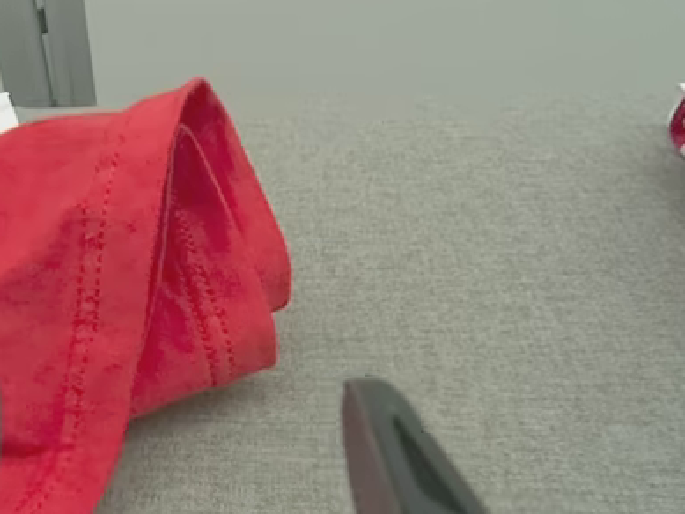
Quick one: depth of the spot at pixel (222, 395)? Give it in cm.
It's about 22.1 cm away.
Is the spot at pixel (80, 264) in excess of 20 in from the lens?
No.
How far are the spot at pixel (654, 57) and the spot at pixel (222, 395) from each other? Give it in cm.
The distance is about 59.3 cm.
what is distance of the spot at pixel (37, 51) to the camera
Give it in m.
Roughly 0.674 m.
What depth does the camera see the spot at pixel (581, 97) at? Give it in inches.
16.0 in from the camera.
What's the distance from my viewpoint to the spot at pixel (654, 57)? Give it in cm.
72.6 cm from the camera.
